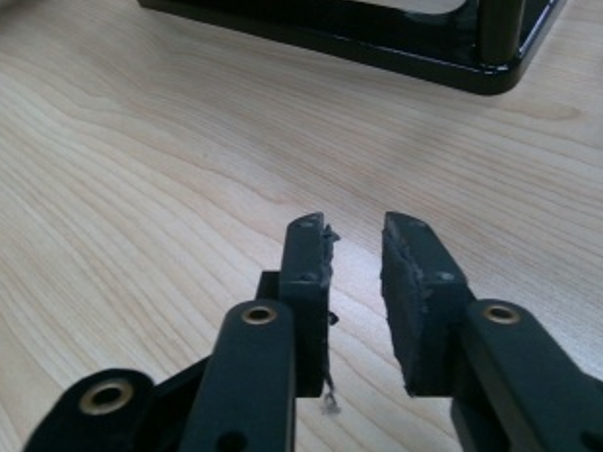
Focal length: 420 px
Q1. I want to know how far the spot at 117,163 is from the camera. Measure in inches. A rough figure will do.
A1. Looks like 9 inches.

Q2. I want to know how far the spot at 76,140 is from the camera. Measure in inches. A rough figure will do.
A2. Looks like 10 inches.

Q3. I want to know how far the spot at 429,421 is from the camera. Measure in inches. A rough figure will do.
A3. Looks like 5 inches.

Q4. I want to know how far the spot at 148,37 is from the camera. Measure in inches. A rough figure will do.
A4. Looks like 11 inches.

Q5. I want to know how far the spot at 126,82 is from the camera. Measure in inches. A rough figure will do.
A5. Looks like 10 inches.

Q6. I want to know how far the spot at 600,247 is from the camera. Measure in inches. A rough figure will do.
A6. Looks like 5 inches.

